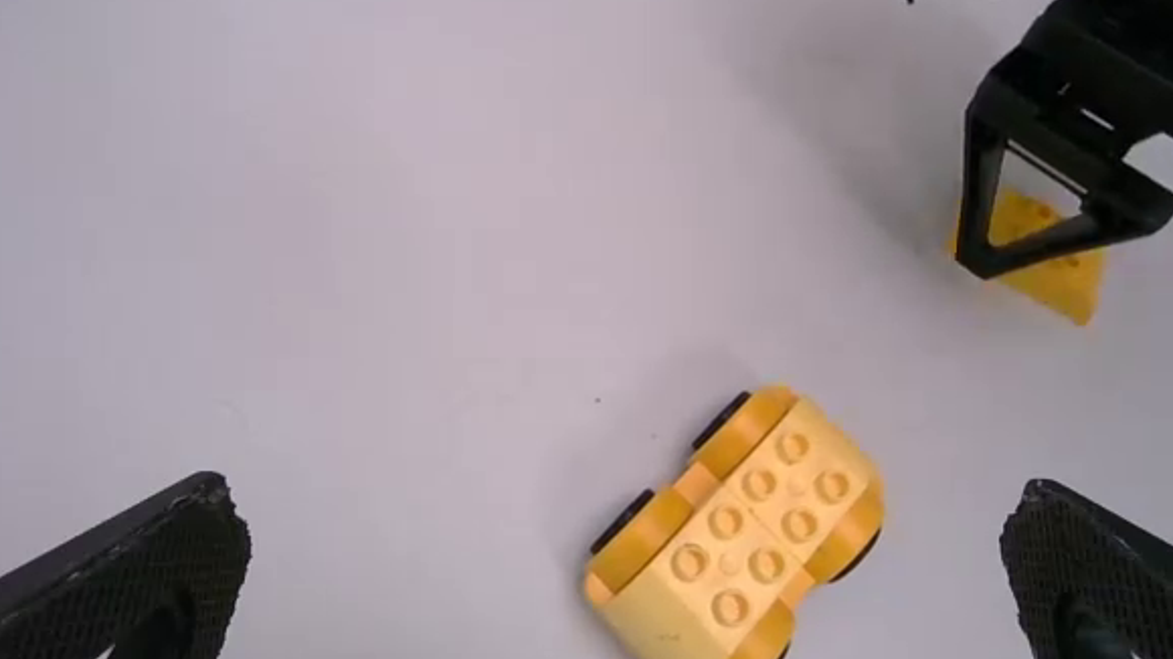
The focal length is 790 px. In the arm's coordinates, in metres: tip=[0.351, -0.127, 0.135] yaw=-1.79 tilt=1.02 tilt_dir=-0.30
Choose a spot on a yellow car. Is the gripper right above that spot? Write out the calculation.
Yellow car: at (702, 573)
Going straight down, the gripper lands at: (554, 644)
Offset right in the image ≈ 0.039 m
Offset up in the image ≈ 0.015 m
Image right, in the arm's axes = (cos(yaw), sin(yaw)) = (cos(-1.79), sin(-1.79)) = (-0.217, -0.976)
Image up, in the arm's axes = (-sin(yaw), cos(yaw)) = (0.976, -0.217)
Move = offset right × image right + offset up × image up = 0.039 × (-0.217, -0.976) + 0.015 × (0.976, -0.217) = (0.006, -0.041) m
Target = tip + move = (0.351, -0.127) + (0.006, -0.041) = (0.357, -0.168) m
Distance to move = √(0.006² + (-0.041)²) = 0.041 m
Lined up (within 0.02 m)? 0.041 ≥ 0.02, so no
